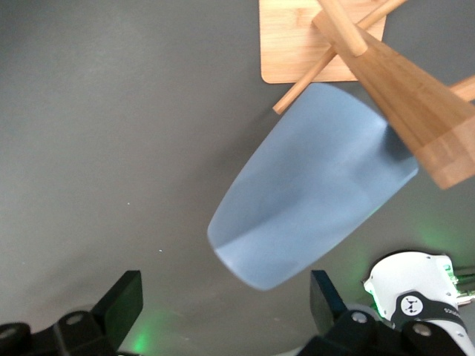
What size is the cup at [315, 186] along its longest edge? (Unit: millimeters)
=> 107 millimeters
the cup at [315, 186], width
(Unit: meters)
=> 0.069 meters
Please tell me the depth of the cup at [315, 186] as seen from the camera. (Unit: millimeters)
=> 138 millimeters
